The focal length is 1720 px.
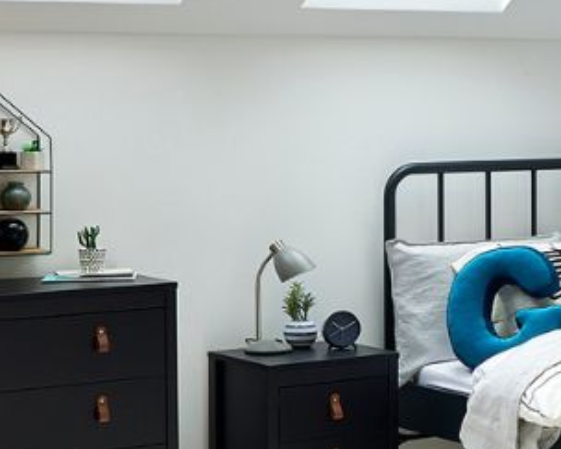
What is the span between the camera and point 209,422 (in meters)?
4.88

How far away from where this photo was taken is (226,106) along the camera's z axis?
16.1 ft

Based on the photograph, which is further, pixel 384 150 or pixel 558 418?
pixel 384 150

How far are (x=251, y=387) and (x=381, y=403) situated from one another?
372mm

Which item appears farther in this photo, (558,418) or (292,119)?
(292,119)

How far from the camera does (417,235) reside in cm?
524

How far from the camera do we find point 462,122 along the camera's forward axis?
5.31 m

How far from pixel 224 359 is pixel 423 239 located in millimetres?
825

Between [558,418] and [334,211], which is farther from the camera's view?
[334,211]

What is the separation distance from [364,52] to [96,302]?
127cm

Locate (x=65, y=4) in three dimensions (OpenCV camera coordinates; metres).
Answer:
(-0.56, -0.57, 4.52)

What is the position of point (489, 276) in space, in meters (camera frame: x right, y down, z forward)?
(0.59, 0.15, 4.84)

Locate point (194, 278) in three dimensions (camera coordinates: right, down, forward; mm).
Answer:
(-241, 151, 4868)

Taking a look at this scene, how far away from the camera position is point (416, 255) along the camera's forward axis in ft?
16.5

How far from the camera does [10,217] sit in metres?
4.59

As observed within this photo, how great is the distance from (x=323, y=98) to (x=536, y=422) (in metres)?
1.25

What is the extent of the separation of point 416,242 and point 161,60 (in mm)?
989

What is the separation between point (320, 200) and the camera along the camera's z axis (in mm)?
5066

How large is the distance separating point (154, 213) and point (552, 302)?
1161 mm

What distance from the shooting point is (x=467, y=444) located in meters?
4.56

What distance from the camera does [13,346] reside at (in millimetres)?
4231
